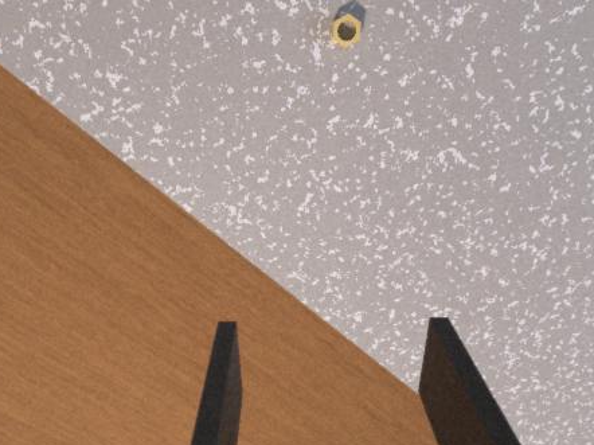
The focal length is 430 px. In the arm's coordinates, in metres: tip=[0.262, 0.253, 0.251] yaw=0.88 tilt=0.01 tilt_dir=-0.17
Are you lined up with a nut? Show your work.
Nut: at (355, 32)
Spot straight below the gripper: (303, 169)
Offset right in the image ~ 0.025 m
Offset up in the image ~ 0.069 m
Image right, in the arm's axes = (cos(yaw), sin(yaw)) = (cos(0.88), sin(0.88)) = (0.637, 0.771)
Image up, in the arm's axes = (-sin(yaw), cos(yaw)) = (-0.771, 0.637)
Move = offset right * image right + offset up * image up = 0.025 * (0.637, 0.771) + 0.069 * (-0.771, 0.637) = (-0.037, 0.063) m
New position = tip + move = (0.262, 0.253) + (-0.037, 0.063) = (0.225, 0.316) m
Length of the move = sqrt((-0.037)**2 + 0.063**2) = 0.073 m
Lined up (within 0.02 m)? 0.073 >= 0.02, so no
